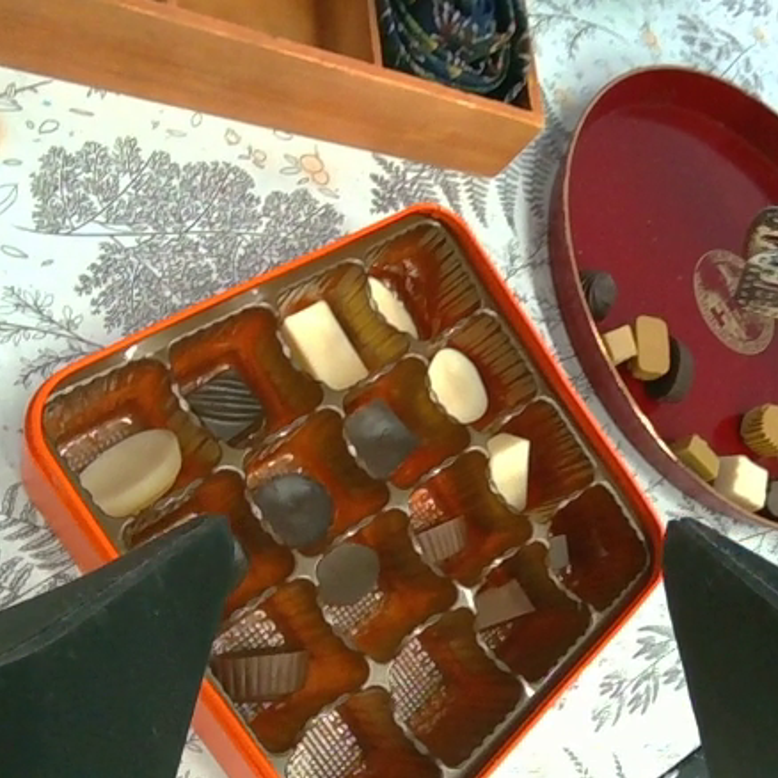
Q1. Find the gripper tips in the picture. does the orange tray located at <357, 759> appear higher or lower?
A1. lower

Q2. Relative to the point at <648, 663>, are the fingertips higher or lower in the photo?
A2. higher

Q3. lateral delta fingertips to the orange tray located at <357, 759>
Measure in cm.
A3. left by 3.5 cm

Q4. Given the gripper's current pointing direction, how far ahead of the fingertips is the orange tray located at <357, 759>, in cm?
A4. 0.7 cm

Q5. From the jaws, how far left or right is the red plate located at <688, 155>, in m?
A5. right by 0.152 m

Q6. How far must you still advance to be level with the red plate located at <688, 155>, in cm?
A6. 37.8 cm

